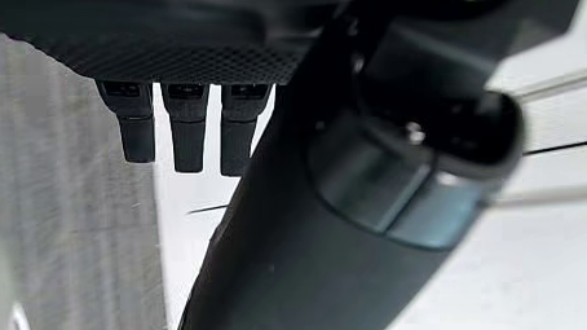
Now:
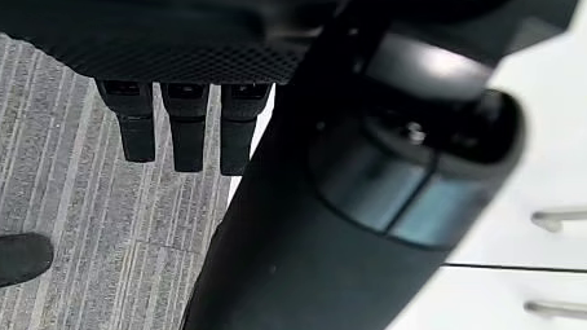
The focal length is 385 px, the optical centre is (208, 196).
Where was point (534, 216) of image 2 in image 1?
hidden
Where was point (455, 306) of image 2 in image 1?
hidden
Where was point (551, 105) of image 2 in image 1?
hidden
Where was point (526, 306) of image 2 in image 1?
hidden
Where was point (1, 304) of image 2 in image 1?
out of view
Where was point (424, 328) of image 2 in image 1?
hidden
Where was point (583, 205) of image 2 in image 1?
hidden
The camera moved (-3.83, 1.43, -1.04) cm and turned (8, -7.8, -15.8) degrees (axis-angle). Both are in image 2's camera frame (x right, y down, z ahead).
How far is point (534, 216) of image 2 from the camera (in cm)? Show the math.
Same point in image 1: hidden, so can't triangulate
Depth by eye ≈ 28.8 cm
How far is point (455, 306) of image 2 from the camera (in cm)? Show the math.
Same point in image 1: hidden, so can't triangulate
Depth by eye ≈ 32.5 cm
